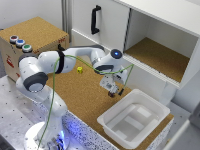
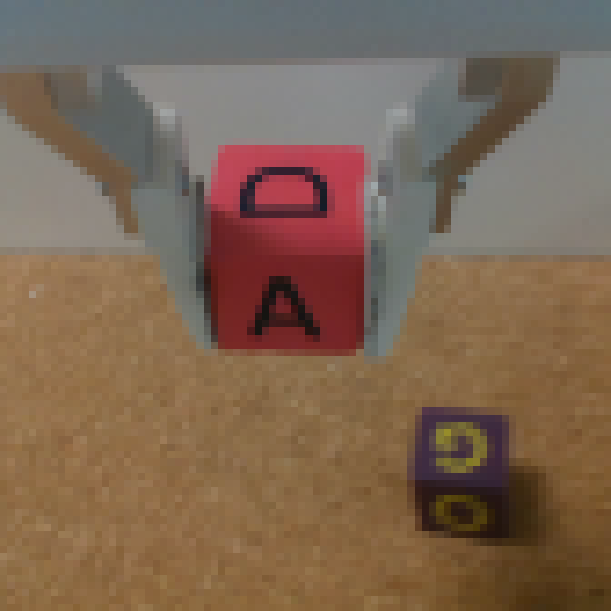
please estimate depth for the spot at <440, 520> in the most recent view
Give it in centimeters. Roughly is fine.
29 cm

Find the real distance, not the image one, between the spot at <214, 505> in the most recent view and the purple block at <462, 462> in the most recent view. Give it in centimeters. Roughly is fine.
10 cm

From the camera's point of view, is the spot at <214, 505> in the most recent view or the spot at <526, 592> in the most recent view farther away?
The spot at <214, 505> in the most recent view

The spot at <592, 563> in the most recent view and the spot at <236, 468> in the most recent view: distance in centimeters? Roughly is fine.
14 cm

